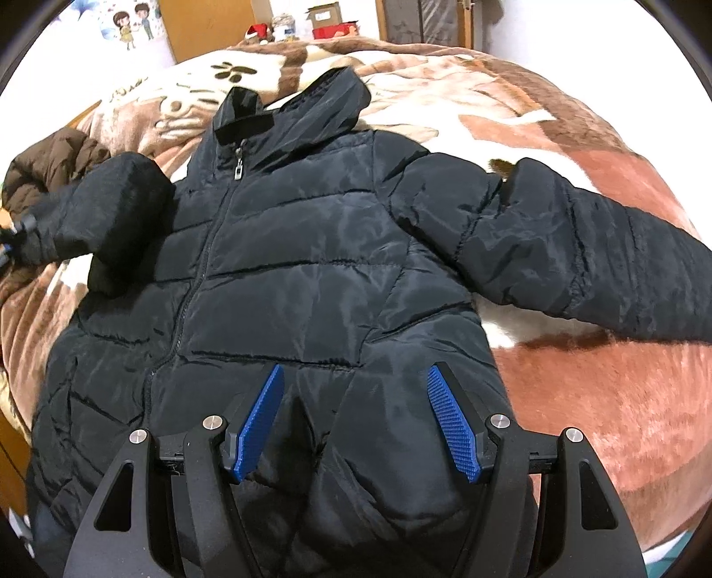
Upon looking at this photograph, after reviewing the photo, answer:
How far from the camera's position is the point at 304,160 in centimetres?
27.3

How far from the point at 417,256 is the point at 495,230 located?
6.1cm

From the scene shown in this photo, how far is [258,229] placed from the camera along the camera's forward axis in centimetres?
24.2

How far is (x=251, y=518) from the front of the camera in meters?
0.10

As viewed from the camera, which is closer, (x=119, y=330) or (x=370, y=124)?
(x=119, y=330)

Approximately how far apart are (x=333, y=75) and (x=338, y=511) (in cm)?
45.8

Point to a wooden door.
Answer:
(208, 26)

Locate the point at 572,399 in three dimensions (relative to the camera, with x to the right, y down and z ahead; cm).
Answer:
(15.4, 7.1, 13.8)

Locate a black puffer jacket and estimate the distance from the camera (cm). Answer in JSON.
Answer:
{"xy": [311, 248], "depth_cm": 21.3}

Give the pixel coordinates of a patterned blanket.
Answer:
(600, 400)

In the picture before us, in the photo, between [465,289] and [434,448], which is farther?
[465,289]

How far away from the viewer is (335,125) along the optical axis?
0.892 feet

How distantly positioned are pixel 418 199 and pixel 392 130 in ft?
0.75

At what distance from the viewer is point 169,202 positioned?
0.30 metres

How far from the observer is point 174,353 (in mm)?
186

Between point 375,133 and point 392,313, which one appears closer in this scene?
point 392,313

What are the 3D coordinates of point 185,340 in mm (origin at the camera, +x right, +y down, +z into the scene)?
(-136, 34, 189)

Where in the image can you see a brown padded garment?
(48,164)

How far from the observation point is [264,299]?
0.626ft

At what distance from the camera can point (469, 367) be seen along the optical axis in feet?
0.45
